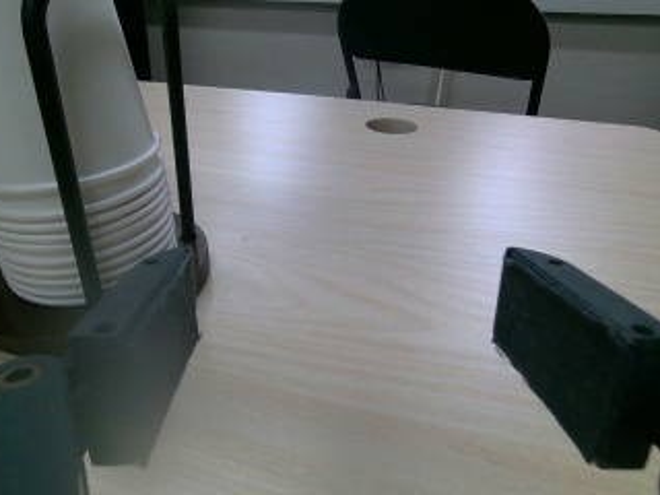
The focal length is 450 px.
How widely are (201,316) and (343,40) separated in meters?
0.977

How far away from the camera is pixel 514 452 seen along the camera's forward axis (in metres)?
0.146

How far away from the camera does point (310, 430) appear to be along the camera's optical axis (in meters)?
0.149

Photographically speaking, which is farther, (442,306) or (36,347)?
(442,306)

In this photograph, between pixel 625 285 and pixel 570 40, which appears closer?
pixel 625 285

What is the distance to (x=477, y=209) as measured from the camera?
0.289 metres

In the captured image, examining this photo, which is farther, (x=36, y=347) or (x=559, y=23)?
(x=559, y=23)

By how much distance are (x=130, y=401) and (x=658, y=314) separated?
0.227 metres

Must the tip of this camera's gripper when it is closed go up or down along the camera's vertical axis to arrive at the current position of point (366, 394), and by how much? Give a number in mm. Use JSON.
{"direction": "down", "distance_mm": 47}

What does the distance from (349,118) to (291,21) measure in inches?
46.89

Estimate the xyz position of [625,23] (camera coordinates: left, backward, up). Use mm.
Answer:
(-803, -1254, 610)

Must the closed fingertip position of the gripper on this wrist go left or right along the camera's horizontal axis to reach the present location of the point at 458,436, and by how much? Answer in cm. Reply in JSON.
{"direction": "right", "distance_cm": 4.0}

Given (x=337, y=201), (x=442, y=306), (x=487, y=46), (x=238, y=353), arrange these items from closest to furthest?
1. (x=238, y=353)
2. (x=442, y=306)
3. (x=337, y=201)
4. (x=487, y=46)

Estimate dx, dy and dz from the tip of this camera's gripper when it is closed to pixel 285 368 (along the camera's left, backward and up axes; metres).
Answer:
(0.020, -0.059, -0.040)

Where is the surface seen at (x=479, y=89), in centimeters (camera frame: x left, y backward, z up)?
(-46.9, -143.5, 49.8)

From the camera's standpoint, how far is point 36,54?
0.405 ft

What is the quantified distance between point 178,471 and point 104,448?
0.244ft

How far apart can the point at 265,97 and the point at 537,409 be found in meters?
0.437

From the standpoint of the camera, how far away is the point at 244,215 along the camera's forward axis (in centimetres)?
27.2

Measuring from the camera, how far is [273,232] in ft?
0.845

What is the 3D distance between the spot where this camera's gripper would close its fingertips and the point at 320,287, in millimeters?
103

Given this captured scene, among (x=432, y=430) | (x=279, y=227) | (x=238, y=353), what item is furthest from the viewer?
(x=279, y=227)

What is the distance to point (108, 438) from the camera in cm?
7.0

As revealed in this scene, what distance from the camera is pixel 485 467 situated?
142 millimetres

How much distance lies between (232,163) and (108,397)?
288 millimetres

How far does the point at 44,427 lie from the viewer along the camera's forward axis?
52mm

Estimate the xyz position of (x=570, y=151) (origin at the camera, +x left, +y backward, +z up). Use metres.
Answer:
(-0.202, -0.388, 0.081)
